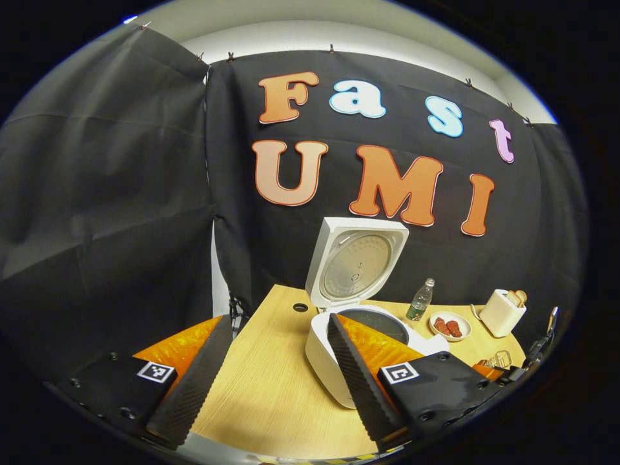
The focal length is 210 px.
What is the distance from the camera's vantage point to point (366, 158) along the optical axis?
2.375ft

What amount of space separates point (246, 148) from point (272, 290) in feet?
2.369

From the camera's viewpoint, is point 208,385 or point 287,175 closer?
point 208,385

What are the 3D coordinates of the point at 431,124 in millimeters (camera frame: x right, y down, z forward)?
(528, -497, 639)

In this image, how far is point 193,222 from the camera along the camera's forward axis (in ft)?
2.557

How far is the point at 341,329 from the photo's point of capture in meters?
0.120

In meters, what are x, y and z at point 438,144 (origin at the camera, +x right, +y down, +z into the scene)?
(0.548, -0.399, 0.656)

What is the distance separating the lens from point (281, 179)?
81.8 cm

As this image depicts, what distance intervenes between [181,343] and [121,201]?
23.46 inches

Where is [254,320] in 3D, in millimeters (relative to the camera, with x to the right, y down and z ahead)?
(-173, 329, 600)

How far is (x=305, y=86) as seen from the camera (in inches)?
27.00

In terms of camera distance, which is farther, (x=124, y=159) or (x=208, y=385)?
(x=124, y=159)

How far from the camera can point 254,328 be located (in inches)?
22.06

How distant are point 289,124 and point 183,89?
0.532m

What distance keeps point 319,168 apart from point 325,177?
0.048m

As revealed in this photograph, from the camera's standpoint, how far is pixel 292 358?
45.9cm

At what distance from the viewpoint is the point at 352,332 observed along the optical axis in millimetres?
117

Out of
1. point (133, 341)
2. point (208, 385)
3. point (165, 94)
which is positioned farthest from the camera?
point (165, 94)

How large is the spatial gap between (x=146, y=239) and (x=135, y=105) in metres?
0.542

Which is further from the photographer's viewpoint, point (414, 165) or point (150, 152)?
point (414, 165)

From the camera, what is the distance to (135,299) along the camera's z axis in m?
0.462

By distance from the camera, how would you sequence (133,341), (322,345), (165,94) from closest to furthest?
(322,345) → (133,341) → (165,94)

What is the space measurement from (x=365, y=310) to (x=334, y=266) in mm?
195
